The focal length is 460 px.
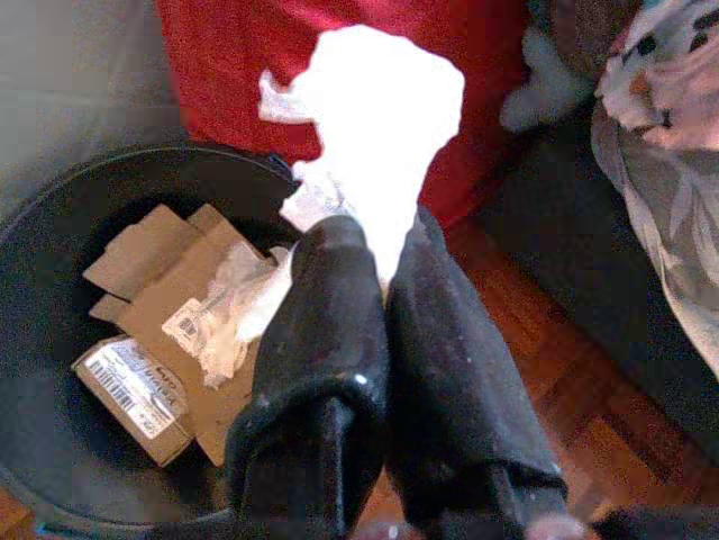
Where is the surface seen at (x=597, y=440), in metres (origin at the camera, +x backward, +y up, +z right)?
(-0.616, -0.242, 0.336)

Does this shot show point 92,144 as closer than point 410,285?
No

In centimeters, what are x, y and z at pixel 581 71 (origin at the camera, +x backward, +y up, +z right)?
(-41.5, 18.0, 21.1)

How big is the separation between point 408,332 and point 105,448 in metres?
0.424

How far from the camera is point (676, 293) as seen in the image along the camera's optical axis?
17.28 inches

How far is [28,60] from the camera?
1.014 feet

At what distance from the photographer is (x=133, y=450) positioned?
15.87 inches

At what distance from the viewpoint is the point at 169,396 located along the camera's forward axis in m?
0.421

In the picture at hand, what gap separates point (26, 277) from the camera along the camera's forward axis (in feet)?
1.172

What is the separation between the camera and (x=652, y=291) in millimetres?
469

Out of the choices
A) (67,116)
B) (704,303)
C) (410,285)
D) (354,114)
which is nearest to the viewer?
(410,285)

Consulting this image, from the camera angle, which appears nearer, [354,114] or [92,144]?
[354,114]

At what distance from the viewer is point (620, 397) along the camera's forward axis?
2.082 feet

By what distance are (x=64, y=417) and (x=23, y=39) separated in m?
0.290

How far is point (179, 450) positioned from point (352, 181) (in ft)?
1.320

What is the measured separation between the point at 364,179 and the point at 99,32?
0.342 meters

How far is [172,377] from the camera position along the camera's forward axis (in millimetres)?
430

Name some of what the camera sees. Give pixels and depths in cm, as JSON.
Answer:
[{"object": "label", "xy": [136, 389], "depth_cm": 41.0}, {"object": "black bin", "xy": [44, 226], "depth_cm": 35.4}, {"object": "crumpled white paper", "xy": [378, 125], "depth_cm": 8.7}]
